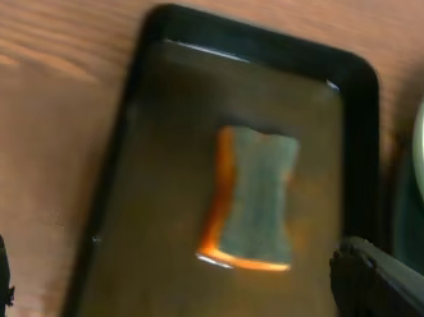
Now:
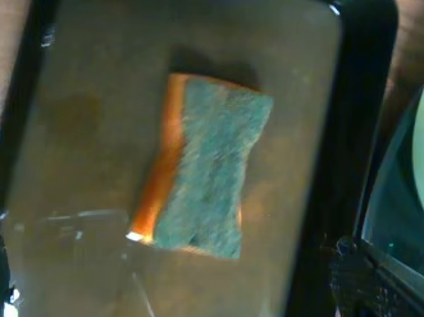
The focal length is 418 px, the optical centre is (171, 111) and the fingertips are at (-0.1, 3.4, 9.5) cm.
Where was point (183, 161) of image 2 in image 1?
[236, 187]
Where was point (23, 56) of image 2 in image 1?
[116, 121]
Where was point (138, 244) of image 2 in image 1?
[205, 263]
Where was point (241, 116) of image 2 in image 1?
[275, 152]
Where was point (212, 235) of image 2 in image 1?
[264, 245]
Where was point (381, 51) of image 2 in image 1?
[370, 106]
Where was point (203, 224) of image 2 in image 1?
[256, 235]
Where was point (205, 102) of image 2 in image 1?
[247, 143]
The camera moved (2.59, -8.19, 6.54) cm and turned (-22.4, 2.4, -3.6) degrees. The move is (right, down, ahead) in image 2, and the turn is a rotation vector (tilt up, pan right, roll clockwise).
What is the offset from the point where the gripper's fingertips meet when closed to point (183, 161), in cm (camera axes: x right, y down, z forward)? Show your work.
Match in image 1: (236, 187)
Lens distortion: small
Corrected for the turn = (236, 187) rotated by (22.4, -2.4, 3.6) degrees = (219, 25)
Disparity in y = 25 − 161 = -136 px
Pixels from centre = 25 − 111 = -86 px
Depth = (focal length × move down − pixels from centre × move ahead) / disparity = (418 × (-8.19) − (-86) × 6.54) / (-136) = (-3423.42 − (-562.44)) / (-136) = -2860.98 / (-136) = 21.0 cm
Right of the camera = (x − centre x) × depth / focal length = (183 − 171) × 21.0 / 418 = 0.6 cm
Down from the camera = (y − centre y) × depth / focal length = (161 − 111) × 21.0 / 418 = 2.5 cm
Offset = (right, down, depth) − fingertips = (0.6, 2.5, 21.0) − (-0.1, 3.4, 9.5) = (0.7, -0.9, 11.5) cm
Would closing now pinch that exact spot? no
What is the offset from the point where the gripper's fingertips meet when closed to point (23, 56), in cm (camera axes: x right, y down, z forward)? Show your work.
Match in image 1: (116, 121)
Lens distortion: small
Corrected for the turn = (116, 121) rotated by (22.4, -2.4, 3.6) degrees = (98, -55)
Disparity in y = -55 − 56 = -111 px
Pixels from centre = -55 − 111 = -166 px
Depth = (focal length × move down − pixels from centre × move ahead) / disparity = (418 × (-8.19) − (-166) × 6.54) / (-111) = (-3423.42 − (-1085.64)) / (-111) = -2337.78 / (-111) = 21.1 cm
Right of the camera = (x − centre x) × depth / focal length = (23 − 171) × 21.1 / 418 = -7.5 cm
Down from the camera = (y − centre y) × depth / focal length = (56 − 111) × 21.1 / 418 = -2.8 cm
Offset = (right, down, depth) − fingertips = (-7.5, -2.8, 21.1) − (-0.1, 3.4, 9.5) = (-7.4, -6.2, 11.6) cm
Would closing now pinch that exact spot? no
